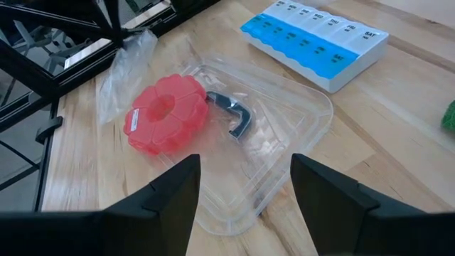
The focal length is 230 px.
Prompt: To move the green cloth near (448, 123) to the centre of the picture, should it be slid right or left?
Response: left

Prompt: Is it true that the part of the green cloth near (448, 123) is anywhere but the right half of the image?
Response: no

